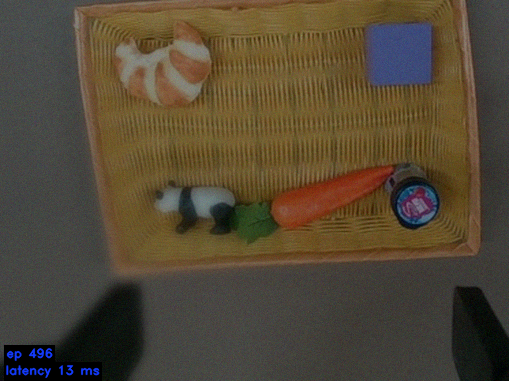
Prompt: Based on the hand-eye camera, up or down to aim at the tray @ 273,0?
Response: Up.

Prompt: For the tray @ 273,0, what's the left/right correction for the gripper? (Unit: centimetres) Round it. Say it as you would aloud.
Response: Left by five centimetres.

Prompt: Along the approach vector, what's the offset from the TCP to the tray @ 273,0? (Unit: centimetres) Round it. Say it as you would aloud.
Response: Thirty-eight centimetres.

